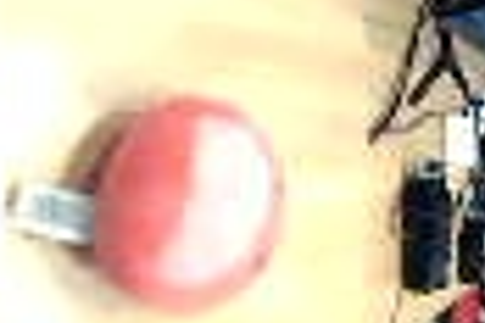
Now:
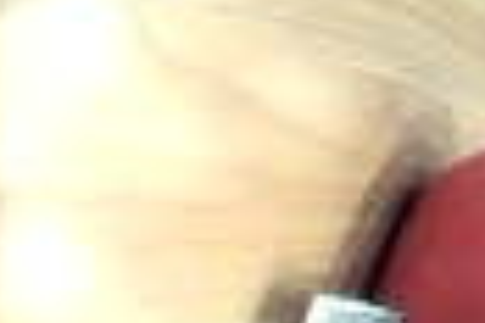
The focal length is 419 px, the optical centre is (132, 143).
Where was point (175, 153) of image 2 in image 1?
out of view
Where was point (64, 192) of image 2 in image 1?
out of view
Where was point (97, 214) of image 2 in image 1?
out of view
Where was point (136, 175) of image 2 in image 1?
out of view
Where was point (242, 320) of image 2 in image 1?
out of view
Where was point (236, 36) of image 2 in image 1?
out of view
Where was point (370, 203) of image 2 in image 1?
[86, 145]
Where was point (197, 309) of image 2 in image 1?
out of view
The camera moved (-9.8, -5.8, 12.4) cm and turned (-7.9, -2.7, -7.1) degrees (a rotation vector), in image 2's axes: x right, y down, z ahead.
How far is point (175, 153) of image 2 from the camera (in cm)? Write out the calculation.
Same point in image 1: out of view, so can't triangulate
Estimated depth ≈ 8.9 cm
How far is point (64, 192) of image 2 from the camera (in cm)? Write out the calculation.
Same point in image 1: out of view, so can't triangulate
Estimated depth ≈ 7.8 cm
